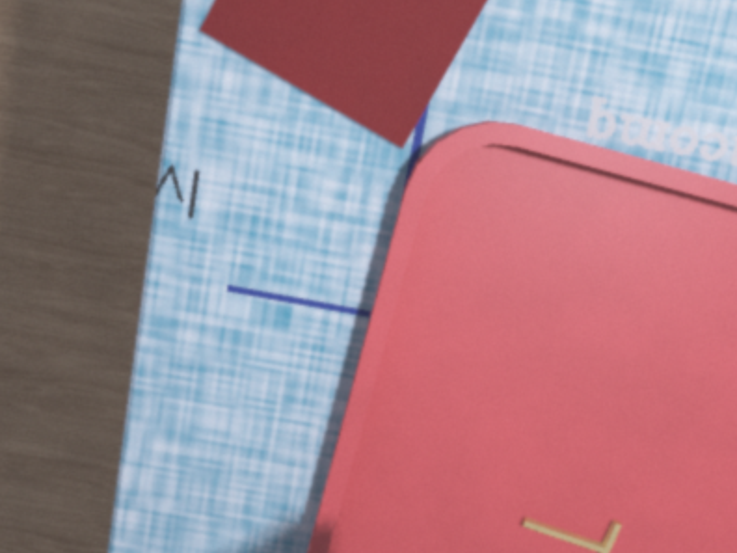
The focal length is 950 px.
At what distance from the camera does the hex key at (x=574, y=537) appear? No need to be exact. 37 cm
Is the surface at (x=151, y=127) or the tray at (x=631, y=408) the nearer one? the tray at (x=631, y=408)
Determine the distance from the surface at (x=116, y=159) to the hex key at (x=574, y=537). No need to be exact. 89 cm
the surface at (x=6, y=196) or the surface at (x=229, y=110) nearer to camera the surface at (x=229, y=110)
